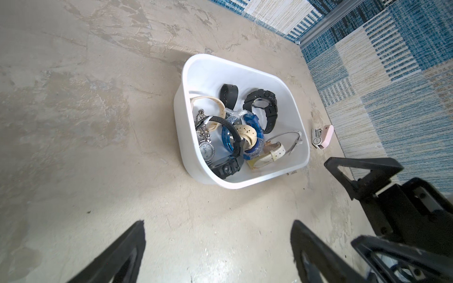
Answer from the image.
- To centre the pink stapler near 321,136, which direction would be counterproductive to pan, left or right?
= left
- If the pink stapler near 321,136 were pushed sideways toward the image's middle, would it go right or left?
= left
